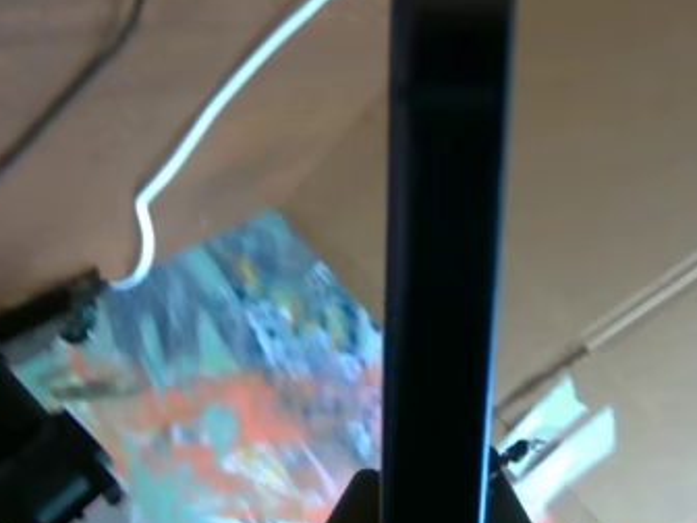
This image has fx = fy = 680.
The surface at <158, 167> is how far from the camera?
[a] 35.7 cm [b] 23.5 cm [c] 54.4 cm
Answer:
c
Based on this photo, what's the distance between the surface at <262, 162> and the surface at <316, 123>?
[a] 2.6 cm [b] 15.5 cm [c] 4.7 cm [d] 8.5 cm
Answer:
d
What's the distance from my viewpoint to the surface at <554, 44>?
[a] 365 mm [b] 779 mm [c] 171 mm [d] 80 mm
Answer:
b
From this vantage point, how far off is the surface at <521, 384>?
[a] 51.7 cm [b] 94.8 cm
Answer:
b
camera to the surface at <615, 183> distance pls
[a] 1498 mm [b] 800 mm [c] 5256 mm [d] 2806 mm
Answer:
b
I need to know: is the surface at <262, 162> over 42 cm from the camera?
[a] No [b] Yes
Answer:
b
